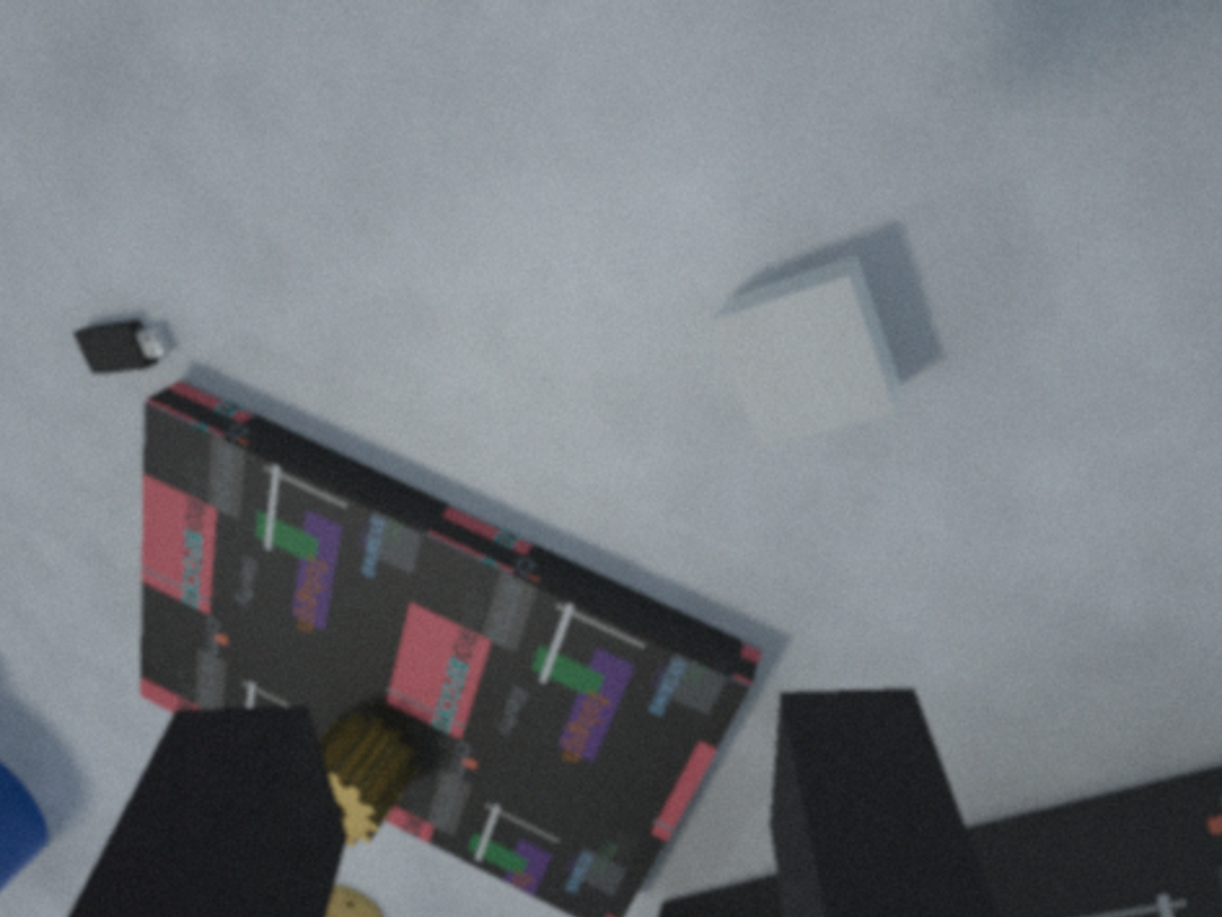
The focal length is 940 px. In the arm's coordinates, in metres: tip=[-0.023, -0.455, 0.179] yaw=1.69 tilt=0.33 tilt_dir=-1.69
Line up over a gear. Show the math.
Gear: pixel (366, 773)
Going straight down, the gripper lands at: (745, 387)
Gap right in the image ≈ -0.102 m
Gap up in the image ≈ -0.121 m
Image right, in the arm's axes = (cos(yaw), sin(yaw)) = (cos(1.69), sin(1.69)) = (-0.119, 0.993)
Image up, in the arm's axes = (-sin(yaw), cos(yaw)) = (-0.993, -0.119)
Move = gap right · image right + gap up · image up = -0.102 · (-0.119, 0.993) + (-0.121) · (-0.993, -0.119) = (0.132, -0.087) m
Target = tip + move = (-0.023, -0.455) + (0.132, -0.087) = (0.109, -0.542) m
Length of the move = √(0.132² + (-0.087)²) = 0.158 m
Lined up already (within 0.02 m)? 0.158 ≥ 0.02, so no
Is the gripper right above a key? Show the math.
Key: pixel (353, 913)
Going straight down, the gripper lands at: (745, 387)
Gap right in the image ≈ -0.147 m
Gap up in the image ≈ -0.237 m
Image right, in the arm's axes = (cos(yaw), sin(yaw)) = (cos(1.69), sin(1.69)) = (-0.119, 0.993)
Image up, in the arm's axes = (-sin(yaw), cos(yaw)) = (-0.993, -0.119)
Move = gap right · image right + gap up · image up = -0.147 · (-0.119, 0.993) + (-0.237) · (-0.993, -0.119) = (0.253, -0.118) m
Target = tip + move = (-0.023, -0.455) + (0.253, -0.118) = (0.230, -0.573) m
Length of the move = √(0.253² + (-0.118)²) = 0.279 m
Lined up (within 0.02 m)? 0.279 ≥ 0.02, so no
